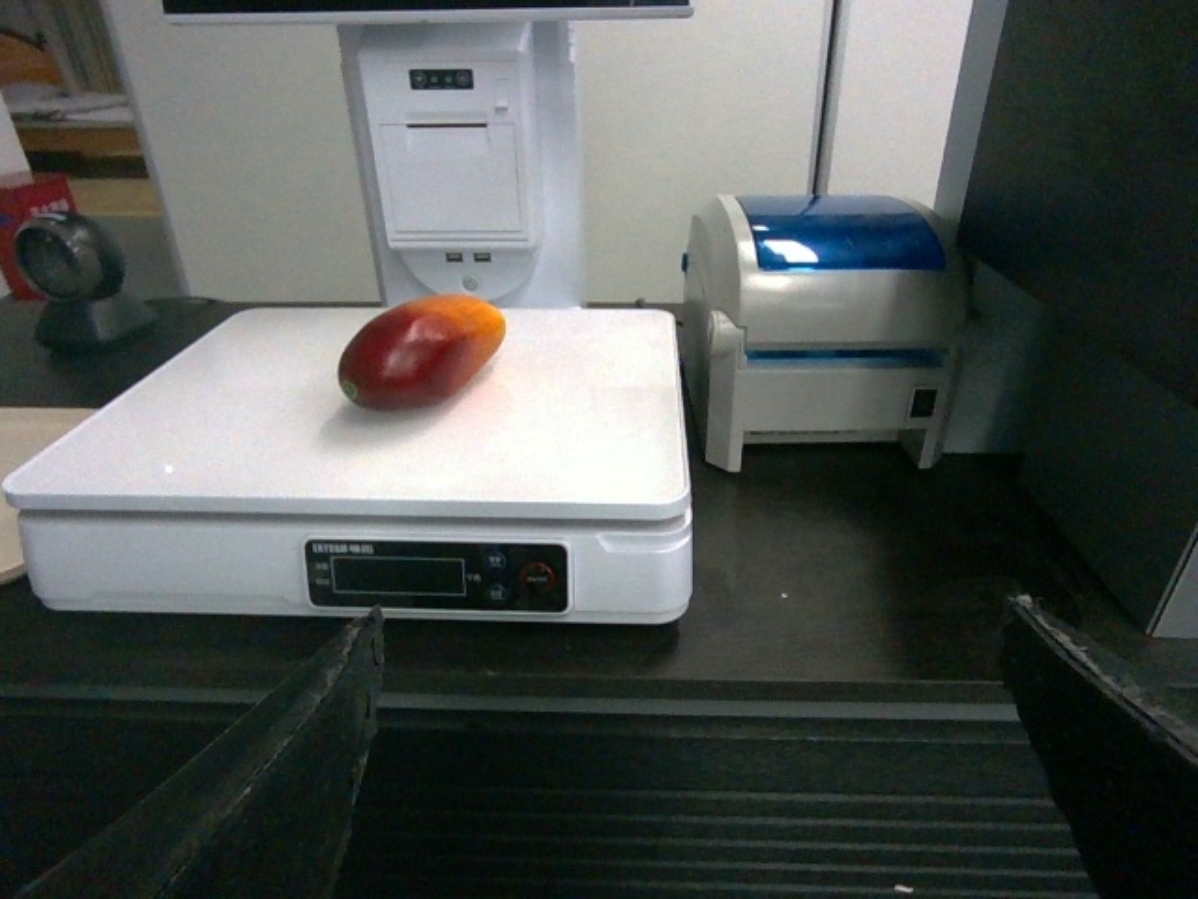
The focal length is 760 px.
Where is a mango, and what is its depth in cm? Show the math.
Location: (422, 349)
Opposite edges: (406, 304), (439, 404)
Size in pixels = sqrt((439 - 406)^2 + (404 - 304)^2) = 105 px
Real size ≈ 6.0 cm
Depth = focal length * real size / size in pixels = 760 * 6.0 / 105 = 43.4 cm
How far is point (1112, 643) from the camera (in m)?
0.403
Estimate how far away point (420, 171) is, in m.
0.592
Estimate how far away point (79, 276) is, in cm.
74.6
